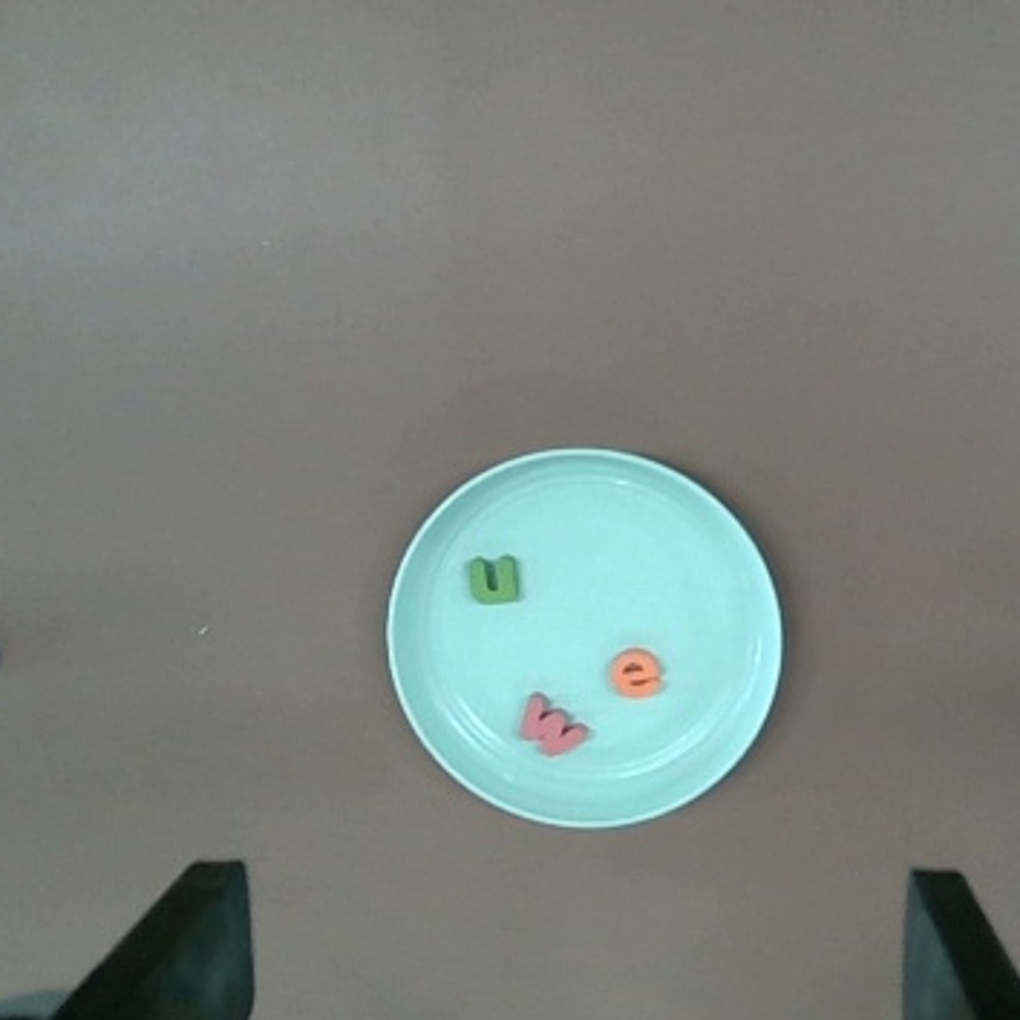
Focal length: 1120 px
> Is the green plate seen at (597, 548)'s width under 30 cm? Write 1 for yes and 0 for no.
1
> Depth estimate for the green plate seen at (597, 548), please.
57.1 cm
